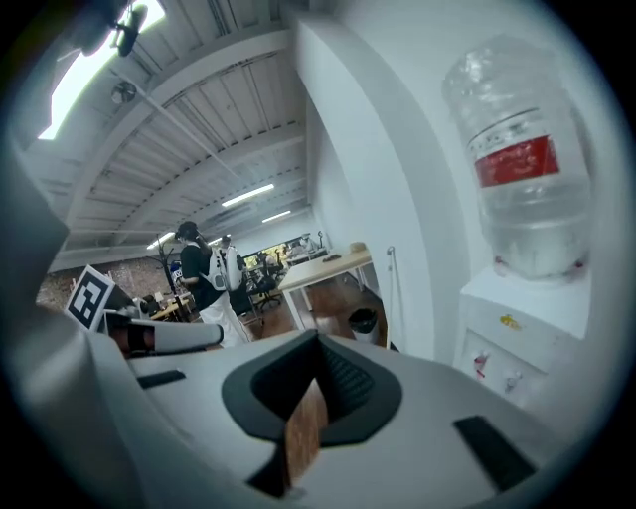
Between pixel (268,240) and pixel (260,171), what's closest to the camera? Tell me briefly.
Pixel (260,171), it seems.

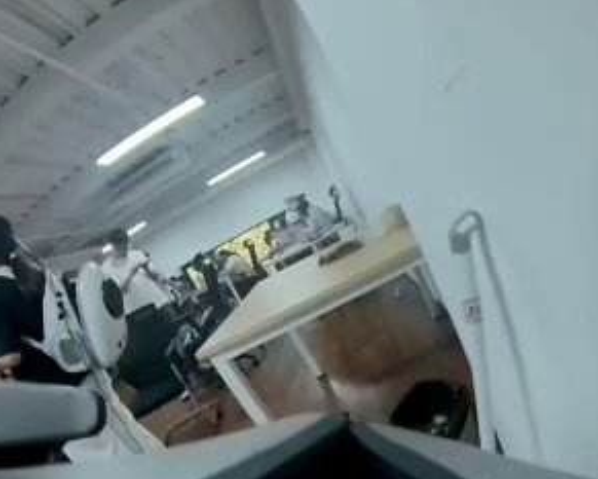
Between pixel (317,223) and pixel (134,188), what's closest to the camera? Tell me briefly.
Pixel (317,223), it seems.

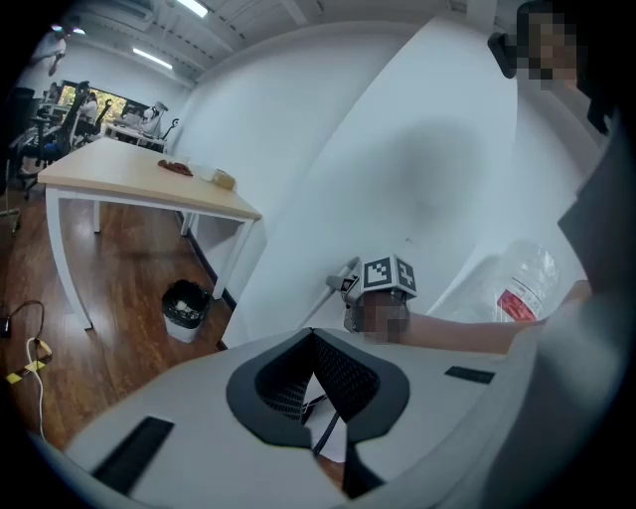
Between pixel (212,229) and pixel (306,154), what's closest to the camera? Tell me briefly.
Pixel (306,154), it seems.

